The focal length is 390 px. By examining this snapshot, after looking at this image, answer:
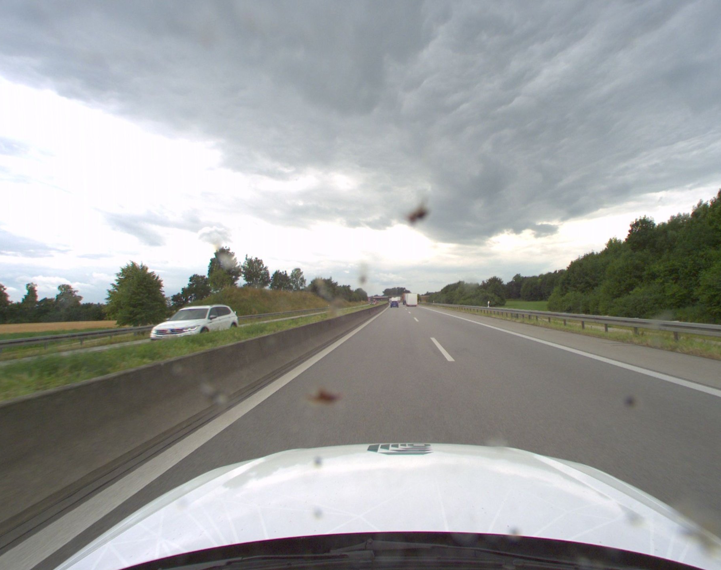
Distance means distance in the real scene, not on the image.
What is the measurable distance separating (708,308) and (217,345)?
46.3 metres

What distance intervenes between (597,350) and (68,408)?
11498 mm

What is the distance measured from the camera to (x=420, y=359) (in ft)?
32.1

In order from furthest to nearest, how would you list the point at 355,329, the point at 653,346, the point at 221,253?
the point at 221,253 > the point at 355,329 > the point at 653,346

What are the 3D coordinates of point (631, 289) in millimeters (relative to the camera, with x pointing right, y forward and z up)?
(36481, 48796, -639)

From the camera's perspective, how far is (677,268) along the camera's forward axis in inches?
1680

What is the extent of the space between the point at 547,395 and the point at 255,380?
510 centimetres

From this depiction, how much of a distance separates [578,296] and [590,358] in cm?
6929

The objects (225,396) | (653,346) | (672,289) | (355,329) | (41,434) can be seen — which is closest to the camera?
(41,434)

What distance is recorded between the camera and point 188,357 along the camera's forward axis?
5586mm

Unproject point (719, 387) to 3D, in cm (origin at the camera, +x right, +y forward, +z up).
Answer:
(584, 573, -164)

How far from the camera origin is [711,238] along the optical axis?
42.2 metres

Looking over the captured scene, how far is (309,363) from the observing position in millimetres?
9715

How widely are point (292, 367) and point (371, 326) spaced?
13.3 m

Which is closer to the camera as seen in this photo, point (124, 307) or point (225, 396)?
point (225, 396)

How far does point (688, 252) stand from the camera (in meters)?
42.1

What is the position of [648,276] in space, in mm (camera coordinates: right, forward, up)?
(36949, 46410, 1136)

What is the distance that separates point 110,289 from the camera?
169 feet

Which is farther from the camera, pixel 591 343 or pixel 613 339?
pixel 613 339

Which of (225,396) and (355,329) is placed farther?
(355,329)

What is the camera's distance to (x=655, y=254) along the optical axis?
5813 cm

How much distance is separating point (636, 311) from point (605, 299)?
31.6 feet

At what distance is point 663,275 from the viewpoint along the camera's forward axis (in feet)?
144
